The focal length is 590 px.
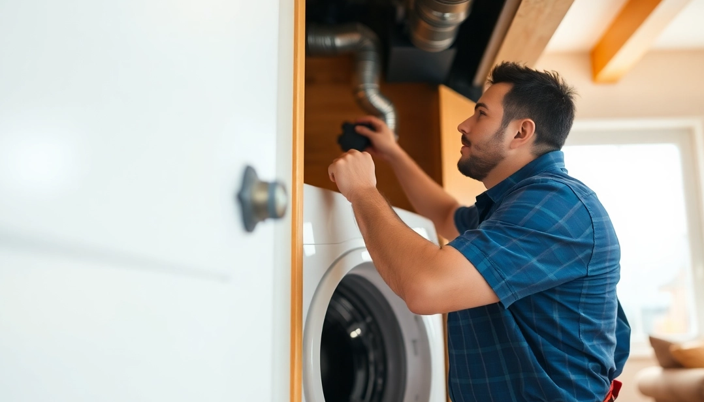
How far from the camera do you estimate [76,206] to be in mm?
314

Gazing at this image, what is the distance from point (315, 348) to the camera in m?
1.11

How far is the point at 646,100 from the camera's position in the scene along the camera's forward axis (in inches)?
162

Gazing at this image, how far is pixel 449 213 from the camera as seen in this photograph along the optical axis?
6.06ft

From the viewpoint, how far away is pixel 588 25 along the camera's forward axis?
374 cm

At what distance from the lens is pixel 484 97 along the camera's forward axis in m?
1.50

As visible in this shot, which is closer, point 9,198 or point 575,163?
point 9,198

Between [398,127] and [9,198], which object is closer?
[9,198]

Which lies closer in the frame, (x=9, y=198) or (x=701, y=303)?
(x=9, y=198)

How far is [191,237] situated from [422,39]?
1.83 meters

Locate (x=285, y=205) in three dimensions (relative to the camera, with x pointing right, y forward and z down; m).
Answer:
(-0.06, 0.59, 0.00)

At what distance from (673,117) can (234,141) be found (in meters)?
4.27

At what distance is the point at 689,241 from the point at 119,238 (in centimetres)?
449

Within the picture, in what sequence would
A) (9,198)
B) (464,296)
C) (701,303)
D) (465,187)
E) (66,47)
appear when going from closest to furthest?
(9,198), (66,47), (464,296), (465,187), (701,303)

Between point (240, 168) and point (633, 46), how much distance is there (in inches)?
140

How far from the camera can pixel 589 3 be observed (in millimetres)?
3425

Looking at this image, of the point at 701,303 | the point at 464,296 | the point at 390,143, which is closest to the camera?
the point at 464,296

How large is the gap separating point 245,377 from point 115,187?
340 millimetres

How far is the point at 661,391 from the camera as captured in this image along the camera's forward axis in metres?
2.98

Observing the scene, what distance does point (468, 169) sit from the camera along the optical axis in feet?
4.85

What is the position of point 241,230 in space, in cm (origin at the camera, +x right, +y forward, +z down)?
(-11, 59, 3)

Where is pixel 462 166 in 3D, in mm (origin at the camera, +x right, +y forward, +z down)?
(277, 1470, -85)

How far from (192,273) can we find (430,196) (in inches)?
57.4
